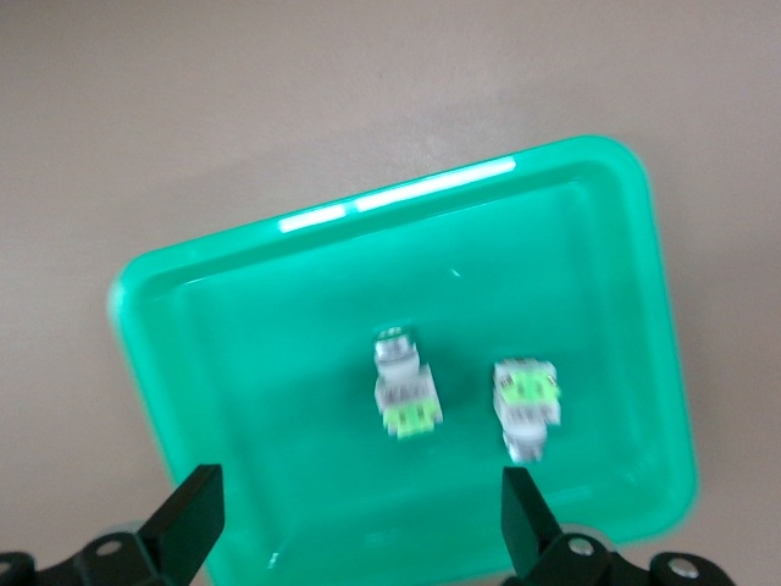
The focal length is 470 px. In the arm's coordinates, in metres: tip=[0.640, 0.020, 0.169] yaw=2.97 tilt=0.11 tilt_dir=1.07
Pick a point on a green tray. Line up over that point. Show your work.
Green tray: pixel (521, 253)
Going straight down, the gripper lands at: (384, 358)
Gap right in the picture: about 0.089 m
Gap up in the picture: about 0.062 m
Picture right, in the arm's axes = (cos(yaw), sin(yaw)) = (cos(2.97), sin(2.97)) = (-0.985, 0.171)
Picture up, in the arm's axes = (-sin(yaw), cos(yaw)) = (-0.171, -0.985)
Move = gap right * picture right + gap up * picture up = 0.089 * (-0.985, 0.171) + 0.062 * (-0.171, -0.985) = (-0.098, -0.046) m
New position = tip + move = (0.640, 0.020) + (-0.098, -0.046) = (0.542, -0.026) m
Length of the move = sqrt((-0.098)^2 + (-0.046)^2) = 0.108 m
Already lined up (within 0.02 m)? 0.108 >= 0.02, so no
